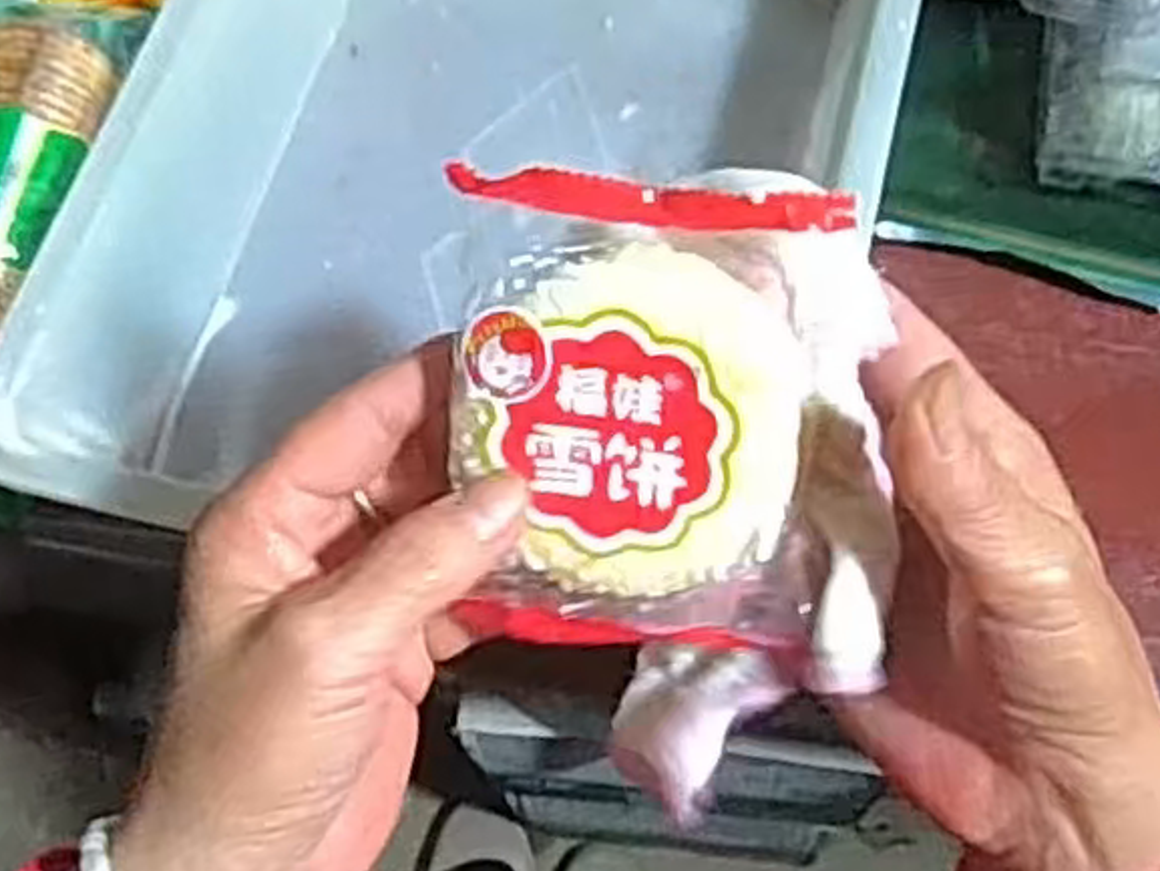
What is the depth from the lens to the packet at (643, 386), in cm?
30.4
